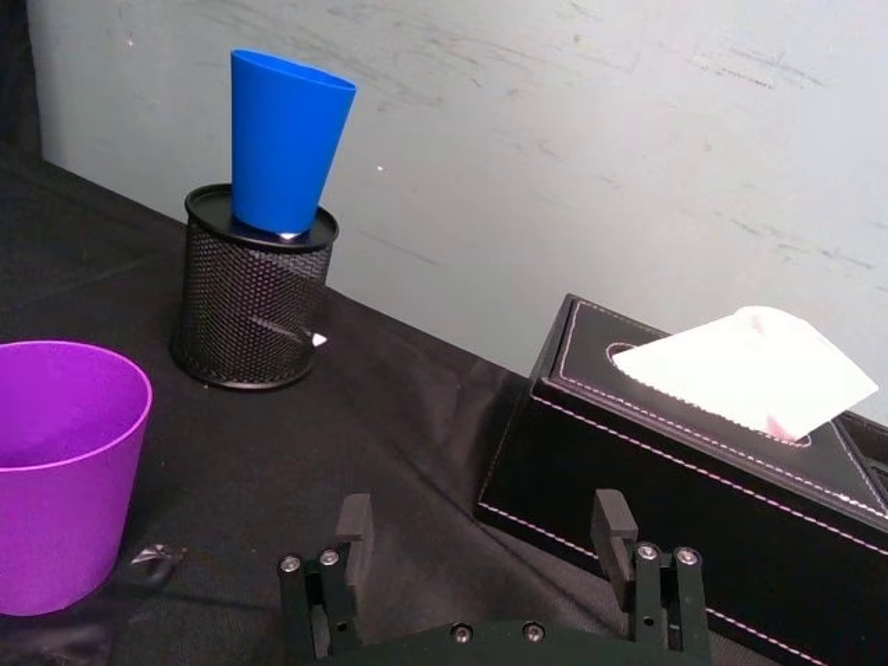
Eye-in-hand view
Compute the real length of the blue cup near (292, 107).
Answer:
0.093 m or so.
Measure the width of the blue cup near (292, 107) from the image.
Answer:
I'd say 0.050 m.
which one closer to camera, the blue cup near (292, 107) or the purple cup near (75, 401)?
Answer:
The purple cup is closest.
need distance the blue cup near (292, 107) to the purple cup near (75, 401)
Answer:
0.158 m
